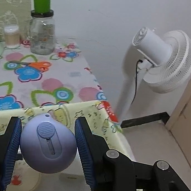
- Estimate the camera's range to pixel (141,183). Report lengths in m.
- around 0.077 meters
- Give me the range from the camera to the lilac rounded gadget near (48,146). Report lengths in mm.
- around 105 millimeters
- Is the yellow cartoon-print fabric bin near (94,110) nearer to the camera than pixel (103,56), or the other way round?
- the yellow cartoon-print fabric bin near (94,110)
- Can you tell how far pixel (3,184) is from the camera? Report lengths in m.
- around 0.063 meters
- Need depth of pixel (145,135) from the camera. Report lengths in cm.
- around 129.0 centimeters
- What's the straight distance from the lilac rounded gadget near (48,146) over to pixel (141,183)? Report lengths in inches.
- around 2.5 inches
